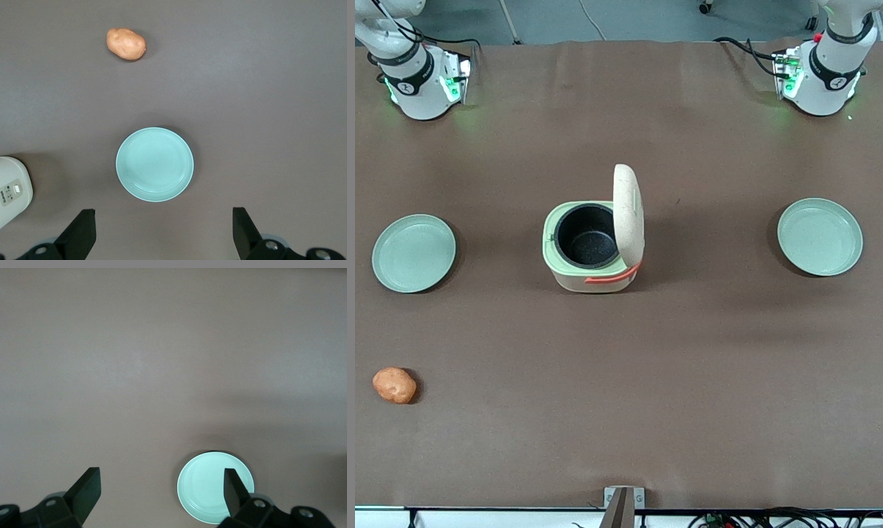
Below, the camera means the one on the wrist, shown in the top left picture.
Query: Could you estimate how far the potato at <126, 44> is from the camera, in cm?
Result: 53.0
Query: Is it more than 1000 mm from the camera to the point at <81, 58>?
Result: no
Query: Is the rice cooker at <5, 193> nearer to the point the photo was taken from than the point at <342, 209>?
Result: yes
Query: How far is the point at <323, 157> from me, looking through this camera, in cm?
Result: 60.9
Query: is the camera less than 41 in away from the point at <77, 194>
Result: yes
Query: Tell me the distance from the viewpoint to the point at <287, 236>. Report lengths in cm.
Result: 64.9
